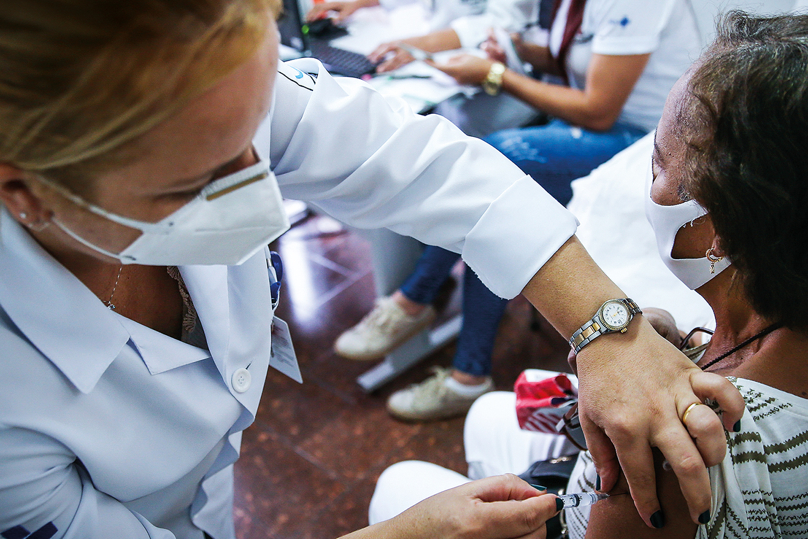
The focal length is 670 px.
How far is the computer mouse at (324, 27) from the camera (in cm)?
271.5
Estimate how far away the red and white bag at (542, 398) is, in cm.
111.1
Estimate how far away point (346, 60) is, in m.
2.359
